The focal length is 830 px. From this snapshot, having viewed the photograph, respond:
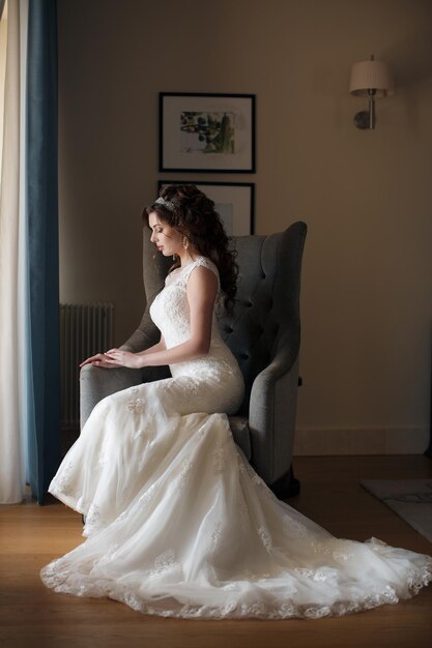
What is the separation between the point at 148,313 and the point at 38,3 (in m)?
1.42

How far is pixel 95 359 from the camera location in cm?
319

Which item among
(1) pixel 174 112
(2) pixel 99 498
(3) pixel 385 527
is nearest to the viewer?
(2) pixel 99 498

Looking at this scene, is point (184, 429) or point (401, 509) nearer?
point (184, 429)

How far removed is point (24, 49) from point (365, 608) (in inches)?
105

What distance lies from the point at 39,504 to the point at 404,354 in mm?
2232

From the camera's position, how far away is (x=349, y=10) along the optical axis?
4559mm

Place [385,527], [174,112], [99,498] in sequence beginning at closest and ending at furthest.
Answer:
1. [99,498]
2. [385,527]
3. [174,112]

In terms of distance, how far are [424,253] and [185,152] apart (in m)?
1.45

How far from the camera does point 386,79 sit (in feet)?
14.5

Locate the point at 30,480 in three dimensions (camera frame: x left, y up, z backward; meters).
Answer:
(0.83, -0.71, -3.74)

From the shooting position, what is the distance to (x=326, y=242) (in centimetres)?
461

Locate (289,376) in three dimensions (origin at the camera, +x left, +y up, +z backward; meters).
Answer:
(-0.28, -0.20, -3.13)

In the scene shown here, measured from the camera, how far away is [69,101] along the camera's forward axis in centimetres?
443

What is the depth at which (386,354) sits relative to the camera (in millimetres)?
4691

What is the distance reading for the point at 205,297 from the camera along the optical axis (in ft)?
10.1

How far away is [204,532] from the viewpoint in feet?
8.38

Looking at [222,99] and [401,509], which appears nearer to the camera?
[401,509]

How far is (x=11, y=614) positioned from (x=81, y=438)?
2.17 ft

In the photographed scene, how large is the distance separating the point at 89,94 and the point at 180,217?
1575mm

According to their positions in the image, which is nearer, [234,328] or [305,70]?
[234,328]

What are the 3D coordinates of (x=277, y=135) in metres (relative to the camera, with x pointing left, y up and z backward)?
(-0.33, 1.04, -4.55)

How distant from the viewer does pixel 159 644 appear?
2.13 meters
